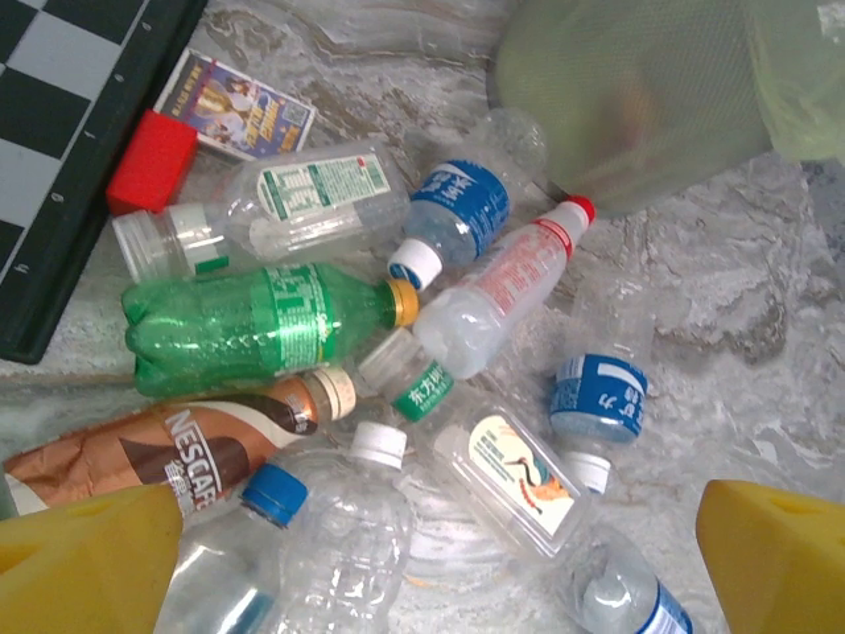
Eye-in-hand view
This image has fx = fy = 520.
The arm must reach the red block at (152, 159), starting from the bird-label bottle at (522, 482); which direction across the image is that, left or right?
Left
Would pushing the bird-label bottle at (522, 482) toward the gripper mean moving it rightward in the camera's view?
No
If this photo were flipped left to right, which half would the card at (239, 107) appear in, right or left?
Right
